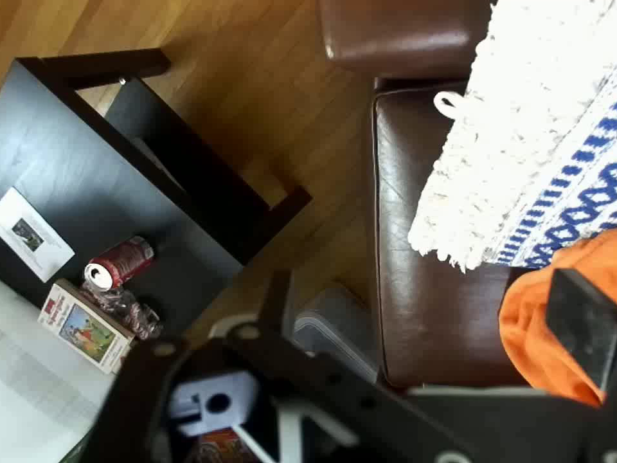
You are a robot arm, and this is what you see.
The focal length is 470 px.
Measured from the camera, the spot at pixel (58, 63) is 947 millimetres away.
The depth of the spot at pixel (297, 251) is 1400 millimetres.
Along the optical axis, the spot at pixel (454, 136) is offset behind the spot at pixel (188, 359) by 396 millimetres.
